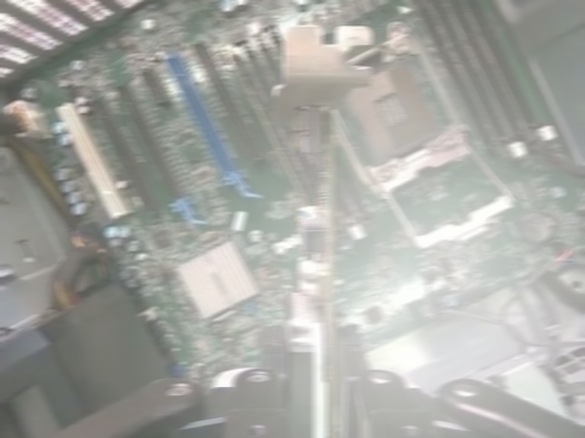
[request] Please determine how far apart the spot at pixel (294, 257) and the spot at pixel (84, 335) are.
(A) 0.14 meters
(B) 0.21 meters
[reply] A
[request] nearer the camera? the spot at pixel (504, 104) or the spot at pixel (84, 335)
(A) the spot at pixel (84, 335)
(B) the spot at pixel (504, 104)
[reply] A
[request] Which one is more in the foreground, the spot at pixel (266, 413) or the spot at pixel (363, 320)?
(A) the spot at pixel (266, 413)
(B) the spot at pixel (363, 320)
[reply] A
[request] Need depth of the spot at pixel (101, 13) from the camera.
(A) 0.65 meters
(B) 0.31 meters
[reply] B
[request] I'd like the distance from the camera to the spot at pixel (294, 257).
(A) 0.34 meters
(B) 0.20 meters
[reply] A
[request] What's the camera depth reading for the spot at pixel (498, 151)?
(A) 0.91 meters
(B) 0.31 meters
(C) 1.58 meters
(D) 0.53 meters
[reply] B
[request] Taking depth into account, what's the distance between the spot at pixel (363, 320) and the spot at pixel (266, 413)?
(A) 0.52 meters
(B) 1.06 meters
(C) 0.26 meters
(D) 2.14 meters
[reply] C
